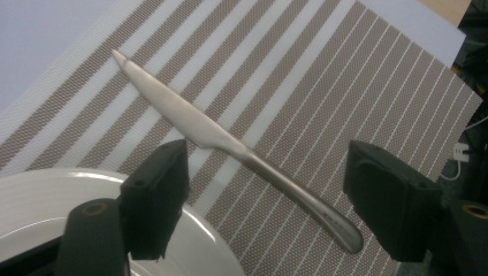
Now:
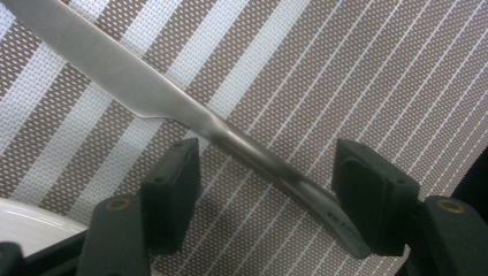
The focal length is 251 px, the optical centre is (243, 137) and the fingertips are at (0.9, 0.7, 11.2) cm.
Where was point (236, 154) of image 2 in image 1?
[259, 171]
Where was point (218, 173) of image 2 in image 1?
[246, 185]
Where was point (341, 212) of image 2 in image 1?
[334, 213]
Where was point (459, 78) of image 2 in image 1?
[417, 98]
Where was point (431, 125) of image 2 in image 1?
[401, 134]
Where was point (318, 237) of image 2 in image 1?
[319, 236]
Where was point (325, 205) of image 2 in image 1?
[321, 208]
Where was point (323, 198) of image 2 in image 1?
[320, 204]
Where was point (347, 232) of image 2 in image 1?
[339, 230]
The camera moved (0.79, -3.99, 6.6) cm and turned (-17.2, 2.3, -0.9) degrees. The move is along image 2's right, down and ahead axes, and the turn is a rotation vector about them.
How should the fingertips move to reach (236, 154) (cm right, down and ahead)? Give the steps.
Match in image 1: (259, 171)
Lens distortion: small
Corrected for the turn = (259, 171) rotated by (17.2, -2.3, 0.9) degrees = (249, 95)
Disparity in y = 95 - 154 = -59 px
Pixels from centre = 95 - 137 = -42 px
Depth = (focal length × move down - pixels from centre × move ahead) / disparity = (251 × (-3.99) - (-42) × 6.6) / (-59) = (-1001.49 - (-277.2)) / (-59) = -724.29 / (-59) = 12.3 cm
Right of the camera = (x - centre x) × depth / focal length = (236 - 243) × 12.3 / 251 = -0.3 cm
Down from the camera = (y - centre y) × depth / focal length = (154 - 137) × 12.3 / 251 = 0.8 cm
Offset = (right, down, depth) - fingertips = (-0.3, 0.8, 12.3) - (0.9, 0.7, 11.2) = (-1.2, 0.1, 1.1) cm
Between the fingers? maybe
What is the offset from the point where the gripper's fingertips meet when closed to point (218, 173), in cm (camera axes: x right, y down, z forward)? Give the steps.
Match in image 1: (246, 185)
Lens distortion: small
Corrected for the turn = (246, 185) rotated by (17.2, -2.3, 0.9) degrees = (236, 109)
Disparity in y = 109 - 173 = -64 px
Pixels from centre = 109 - 137 = -28 px
Depth = (focal length × move down - pixels from centre × move ahead) / disparity = (251 × (-3.99) - (-28) × 6.6) / (-64) = (-1001.49 - (-184.8)) / (-64) = -816.69 / (-64) = 12.8 cm
Right of the camera = (x - centre x) × depth / focal length = (218 - 243) × 12.8 / 251 = -1.3 cm
Down from the camera = (y - centre y) × depth / focal length = (173 - 137) × 12.8 / 251 = 1.8 cm
Offset = (right, down, depth) - fingertips = (-1.3, 1.8, 12.8) - (0.9, 0.7, 11.2) = (-2.2, 1.1, 1.6) cm
Between the fingers? maybe
